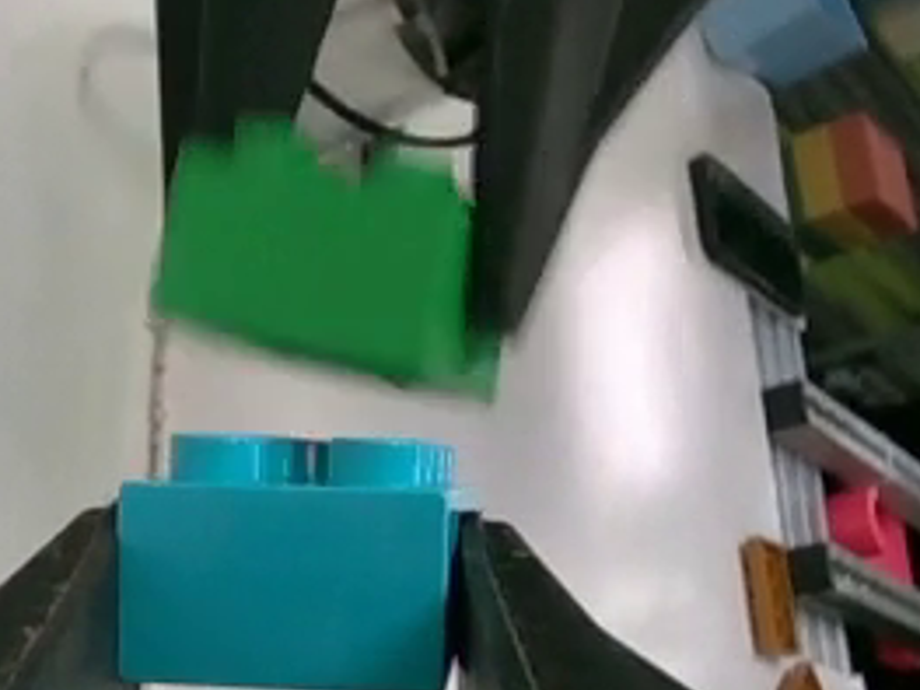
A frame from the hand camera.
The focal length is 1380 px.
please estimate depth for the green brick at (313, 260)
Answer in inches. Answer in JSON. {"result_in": 5.7}
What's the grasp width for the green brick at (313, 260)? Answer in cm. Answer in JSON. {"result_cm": 2.0}
